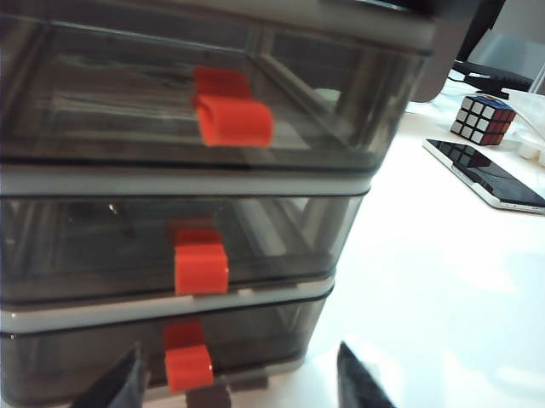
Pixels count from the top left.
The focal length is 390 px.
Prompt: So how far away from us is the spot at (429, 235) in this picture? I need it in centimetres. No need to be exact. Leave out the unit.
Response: 34

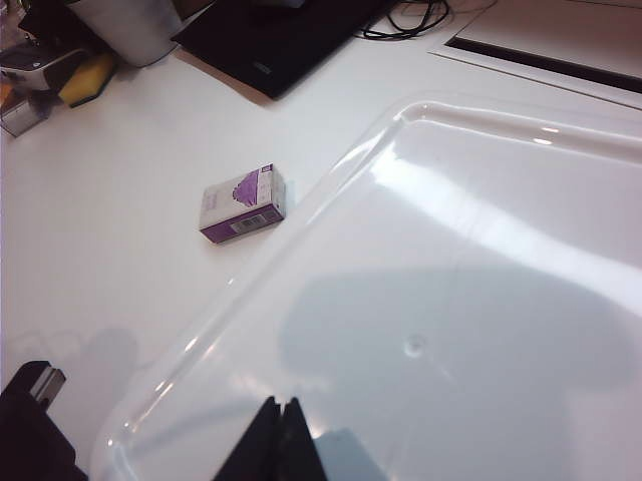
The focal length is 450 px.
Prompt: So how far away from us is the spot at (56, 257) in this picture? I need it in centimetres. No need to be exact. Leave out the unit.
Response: 52

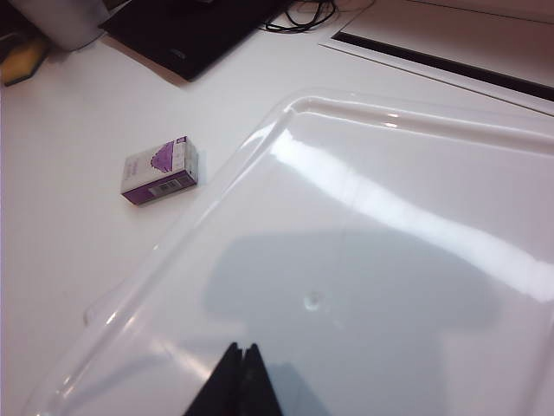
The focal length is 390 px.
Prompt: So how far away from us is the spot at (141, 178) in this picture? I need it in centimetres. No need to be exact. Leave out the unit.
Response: 40

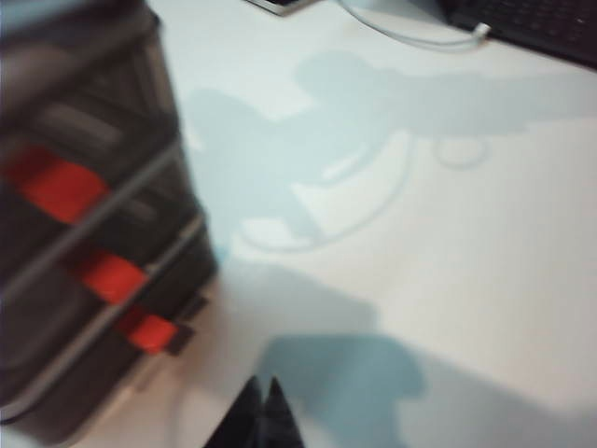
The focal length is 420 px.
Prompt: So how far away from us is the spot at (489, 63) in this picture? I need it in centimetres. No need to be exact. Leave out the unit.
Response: 41

